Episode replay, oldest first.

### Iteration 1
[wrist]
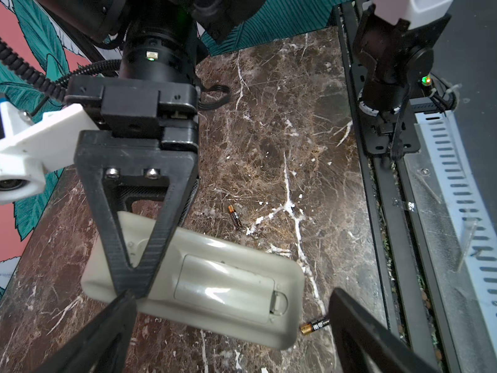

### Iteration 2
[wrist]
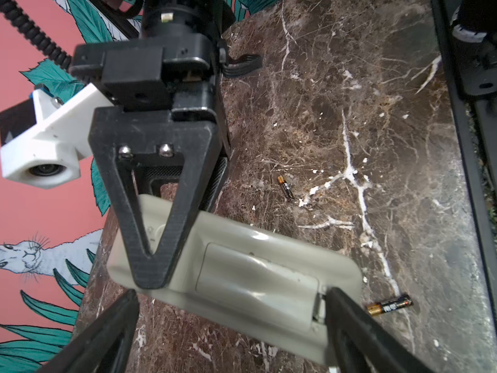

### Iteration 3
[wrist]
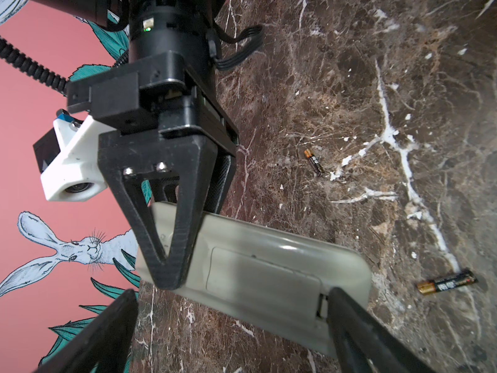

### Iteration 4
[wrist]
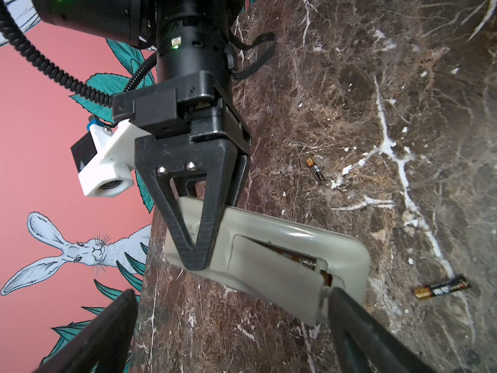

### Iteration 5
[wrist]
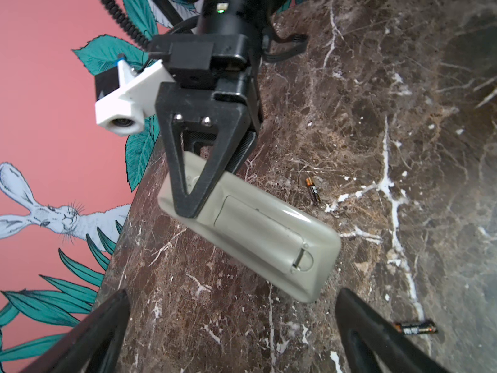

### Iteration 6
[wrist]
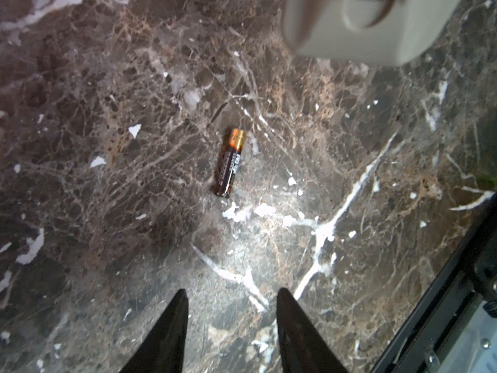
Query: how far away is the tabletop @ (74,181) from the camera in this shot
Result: Maybe 4.5 inches.
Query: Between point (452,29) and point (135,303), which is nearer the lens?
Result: point (135,303)
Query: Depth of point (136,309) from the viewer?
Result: Roughly 5.1 inches.
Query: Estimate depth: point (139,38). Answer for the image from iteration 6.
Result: It's 4.8 inches away.
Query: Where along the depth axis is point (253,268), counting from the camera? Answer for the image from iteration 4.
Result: Close to 5.1 inches.
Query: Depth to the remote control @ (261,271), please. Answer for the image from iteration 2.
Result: Somewhere near 4.0 inches.
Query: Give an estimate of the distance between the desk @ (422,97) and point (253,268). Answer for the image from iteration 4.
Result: They're about 11.4 inches apart.
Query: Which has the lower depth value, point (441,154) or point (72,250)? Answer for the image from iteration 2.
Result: Closer: point (441,154)
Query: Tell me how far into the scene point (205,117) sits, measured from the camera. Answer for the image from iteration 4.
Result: Maybe 4.4 inches.
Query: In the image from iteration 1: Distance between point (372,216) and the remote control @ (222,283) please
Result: Best guess: 10.8 inches.
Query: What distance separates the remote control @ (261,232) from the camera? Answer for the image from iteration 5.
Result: The camera is 5.4 inches from the remote control @ (261,232).
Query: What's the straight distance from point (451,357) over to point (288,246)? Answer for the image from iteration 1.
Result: roughly 7.6 inches
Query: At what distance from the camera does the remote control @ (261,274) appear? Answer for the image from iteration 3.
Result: Roughly 4.2 inches.
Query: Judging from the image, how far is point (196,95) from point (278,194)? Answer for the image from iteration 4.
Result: roughly 11.1 inches
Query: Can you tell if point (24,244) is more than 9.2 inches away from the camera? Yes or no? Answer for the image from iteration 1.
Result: Yes
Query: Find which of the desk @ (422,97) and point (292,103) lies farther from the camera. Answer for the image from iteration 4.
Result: The farther one is point (292,103).
